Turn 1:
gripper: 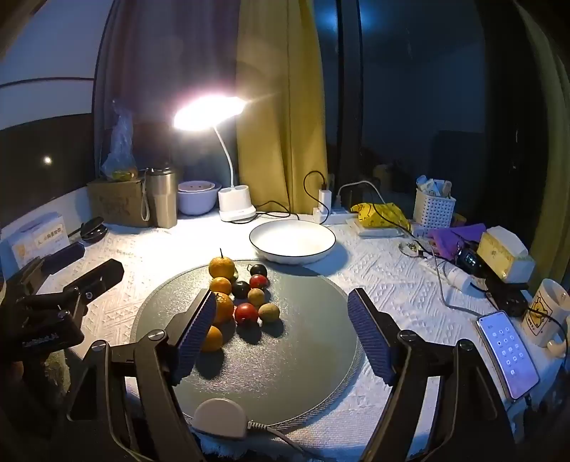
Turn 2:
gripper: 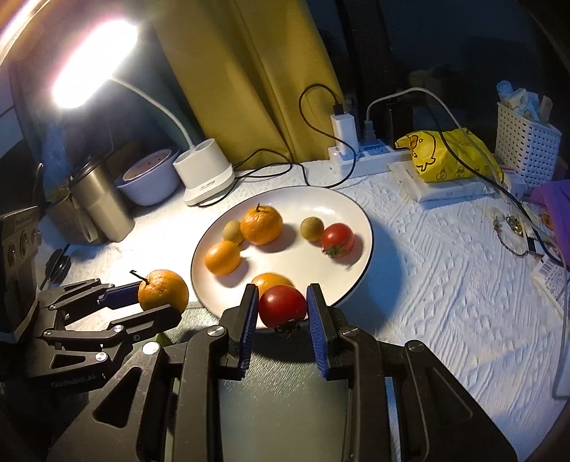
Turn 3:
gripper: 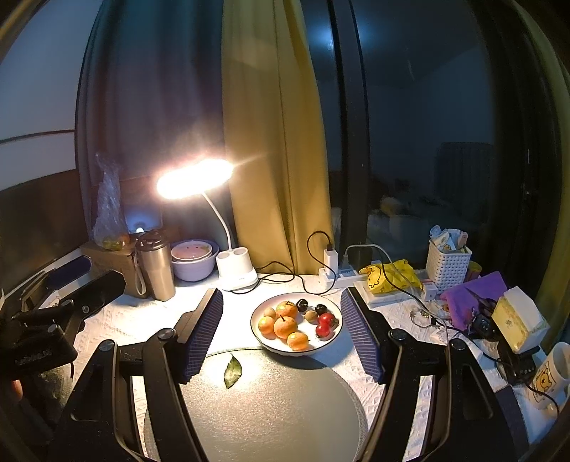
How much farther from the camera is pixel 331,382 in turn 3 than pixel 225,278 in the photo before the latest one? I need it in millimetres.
63

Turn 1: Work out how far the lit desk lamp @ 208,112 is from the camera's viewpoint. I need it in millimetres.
423

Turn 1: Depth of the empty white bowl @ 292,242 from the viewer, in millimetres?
477

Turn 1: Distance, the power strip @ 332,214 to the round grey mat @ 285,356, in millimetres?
441

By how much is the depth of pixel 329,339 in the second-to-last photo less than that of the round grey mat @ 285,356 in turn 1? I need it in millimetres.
147

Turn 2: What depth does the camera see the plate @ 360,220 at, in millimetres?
198

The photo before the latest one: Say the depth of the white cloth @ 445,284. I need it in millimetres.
148

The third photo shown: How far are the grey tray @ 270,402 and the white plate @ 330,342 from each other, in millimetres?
142

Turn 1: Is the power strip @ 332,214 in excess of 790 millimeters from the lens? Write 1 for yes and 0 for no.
0

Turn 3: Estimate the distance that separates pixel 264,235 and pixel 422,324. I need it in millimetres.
447

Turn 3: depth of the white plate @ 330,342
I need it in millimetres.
332

